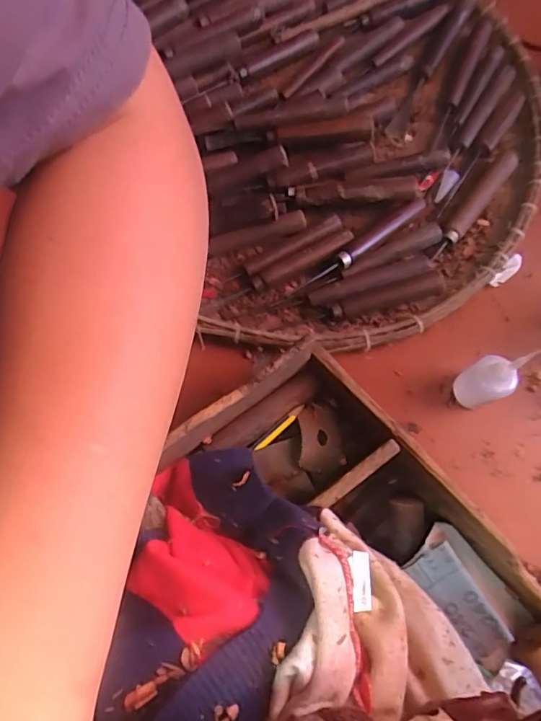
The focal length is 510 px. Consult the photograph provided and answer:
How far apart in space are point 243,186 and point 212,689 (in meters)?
0.42

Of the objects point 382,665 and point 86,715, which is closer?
point 86,715

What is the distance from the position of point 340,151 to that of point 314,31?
0.527ft

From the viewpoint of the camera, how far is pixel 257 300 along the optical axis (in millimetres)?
486

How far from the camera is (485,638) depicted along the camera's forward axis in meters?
0.33

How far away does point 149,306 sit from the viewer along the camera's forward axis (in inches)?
6.95

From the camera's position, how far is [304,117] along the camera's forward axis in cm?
49.6

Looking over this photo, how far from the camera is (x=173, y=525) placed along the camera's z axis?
0.986 ft

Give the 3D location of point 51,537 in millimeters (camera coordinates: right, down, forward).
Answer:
(-62, 50, 146)

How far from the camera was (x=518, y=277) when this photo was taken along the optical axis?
1.634 feet

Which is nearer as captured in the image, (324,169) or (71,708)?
(71,708)

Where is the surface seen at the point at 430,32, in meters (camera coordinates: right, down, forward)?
(0.180, -0.369, 0.577)

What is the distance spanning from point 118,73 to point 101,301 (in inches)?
2.86

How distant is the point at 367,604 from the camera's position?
289mm

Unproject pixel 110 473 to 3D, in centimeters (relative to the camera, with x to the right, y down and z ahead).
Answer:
(-4.9, 3.5, 15.9)

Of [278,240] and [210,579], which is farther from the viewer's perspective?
[278,240]

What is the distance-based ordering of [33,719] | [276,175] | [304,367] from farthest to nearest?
1. [276,175]
2. [304,367]
3. [33,719]

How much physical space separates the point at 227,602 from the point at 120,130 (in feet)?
0.73

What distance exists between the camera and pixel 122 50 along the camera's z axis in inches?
6.49

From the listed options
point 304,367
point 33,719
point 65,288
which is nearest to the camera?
point 33,719

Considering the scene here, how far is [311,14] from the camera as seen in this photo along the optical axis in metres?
0.56

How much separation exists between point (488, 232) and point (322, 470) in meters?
0.29

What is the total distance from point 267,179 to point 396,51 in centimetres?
21.4
